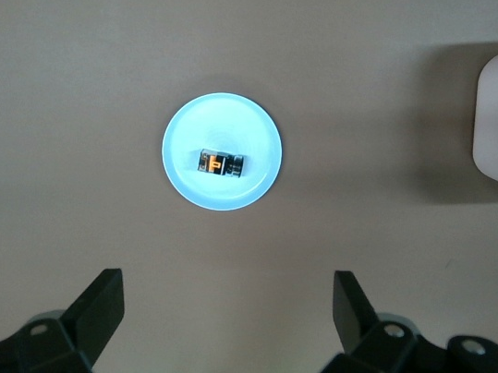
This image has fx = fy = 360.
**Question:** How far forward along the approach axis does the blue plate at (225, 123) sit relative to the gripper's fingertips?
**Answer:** 408 millimeters

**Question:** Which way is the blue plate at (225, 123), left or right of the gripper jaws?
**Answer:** left

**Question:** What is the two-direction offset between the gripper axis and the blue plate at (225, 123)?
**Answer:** left: 29 millimeters, then up: 77 millimeters

